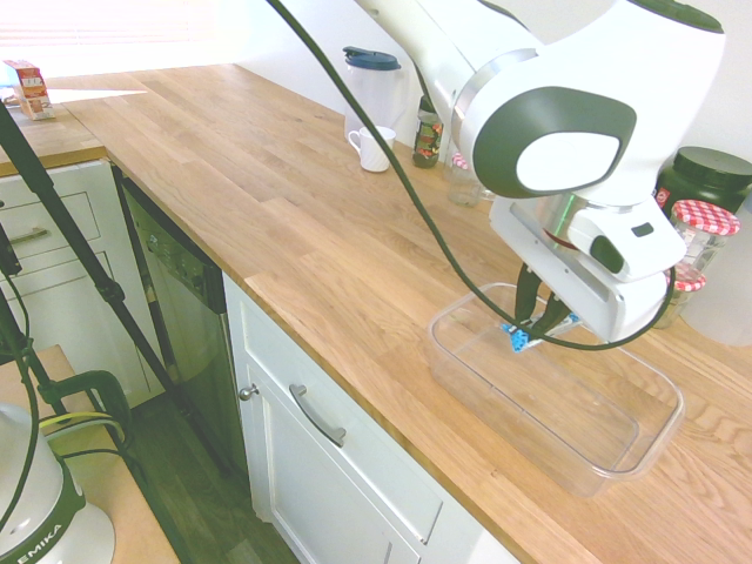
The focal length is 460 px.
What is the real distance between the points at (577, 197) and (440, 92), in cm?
14.2
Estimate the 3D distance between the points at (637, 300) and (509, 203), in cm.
16.8
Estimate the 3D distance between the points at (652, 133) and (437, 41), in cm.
17.3
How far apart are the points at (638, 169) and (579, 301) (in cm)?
13.9
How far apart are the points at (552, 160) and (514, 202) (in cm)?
17.9
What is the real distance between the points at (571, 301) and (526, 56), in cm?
23.7
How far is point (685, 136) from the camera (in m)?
0.336
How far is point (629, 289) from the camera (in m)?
0.376
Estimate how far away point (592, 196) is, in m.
0.368
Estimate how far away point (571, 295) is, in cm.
44.6
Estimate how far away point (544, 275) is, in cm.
47.4
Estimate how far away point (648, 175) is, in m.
0.353
